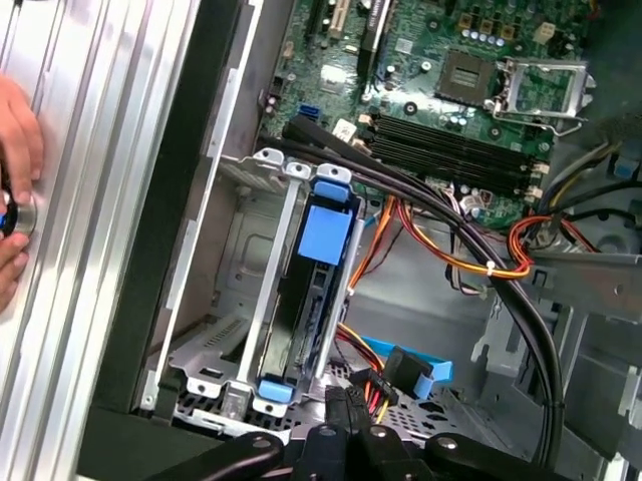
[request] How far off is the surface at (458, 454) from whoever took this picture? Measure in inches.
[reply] About 4.1 inches from the camera.
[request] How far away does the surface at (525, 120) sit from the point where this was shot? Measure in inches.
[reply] It's roughly 13.1 inches from the lens.
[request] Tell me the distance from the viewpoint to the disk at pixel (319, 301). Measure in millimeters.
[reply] Approximately 205 millimeters.
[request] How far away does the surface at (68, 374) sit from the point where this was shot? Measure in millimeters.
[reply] Approximately 362 millimeters.
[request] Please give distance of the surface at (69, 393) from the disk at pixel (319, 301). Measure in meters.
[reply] roughly 0.299 meters
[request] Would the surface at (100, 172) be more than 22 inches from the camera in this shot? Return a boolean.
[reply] false
